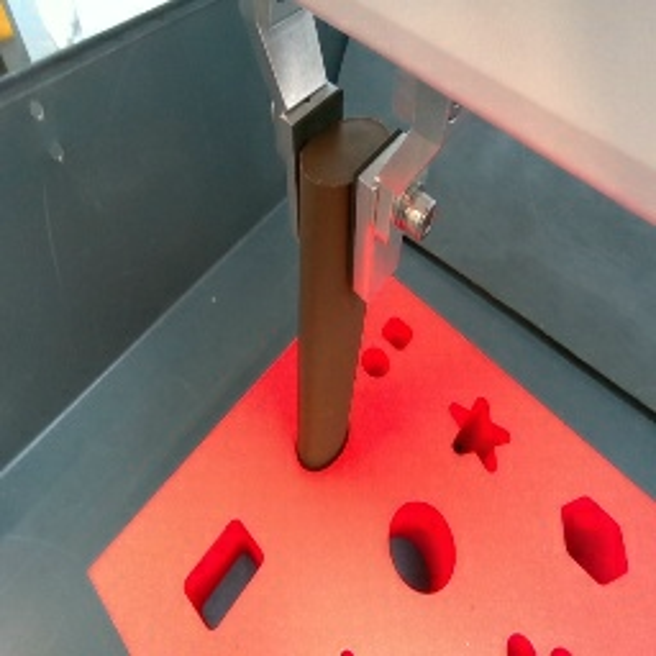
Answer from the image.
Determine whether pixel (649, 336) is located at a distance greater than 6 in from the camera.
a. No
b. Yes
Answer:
b
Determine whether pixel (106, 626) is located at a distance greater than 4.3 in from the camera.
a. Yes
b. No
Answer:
a
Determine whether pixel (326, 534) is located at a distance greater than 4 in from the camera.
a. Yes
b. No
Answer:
a
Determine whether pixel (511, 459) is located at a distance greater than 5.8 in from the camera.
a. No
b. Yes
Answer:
b
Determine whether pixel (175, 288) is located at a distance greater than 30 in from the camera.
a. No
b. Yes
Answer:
a
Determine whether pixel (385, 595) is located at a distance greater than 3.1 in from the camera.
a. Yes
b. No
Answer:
a
